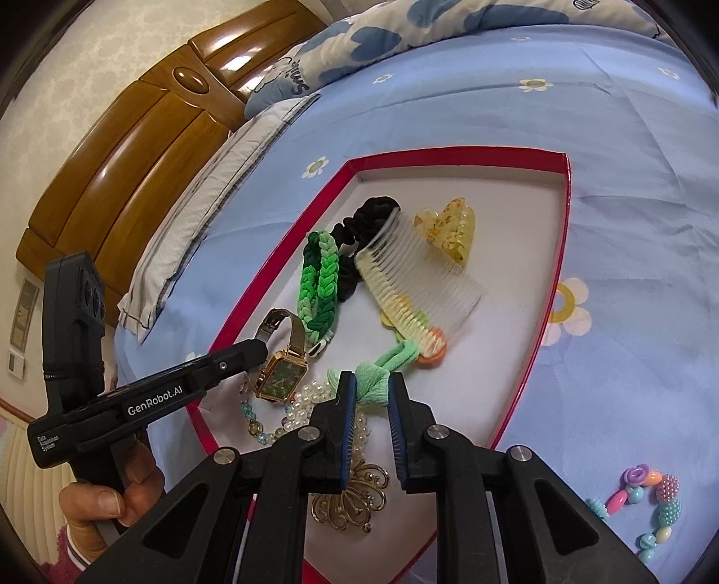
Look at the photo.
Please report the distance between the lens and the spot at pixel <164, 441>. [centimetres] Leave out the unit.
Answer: 23.2
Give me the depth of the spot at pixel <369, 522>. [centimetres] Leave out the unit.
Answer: 10.9
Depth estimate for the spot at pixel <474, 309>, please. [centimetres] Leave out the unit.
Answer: 14.3
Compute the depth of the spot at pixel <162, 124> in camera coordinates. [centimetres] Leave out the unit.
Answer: 60.5
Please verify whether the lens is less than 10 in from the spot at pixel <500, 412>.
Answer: yep
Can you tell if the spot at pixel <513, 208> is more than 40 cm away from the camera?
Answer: nope
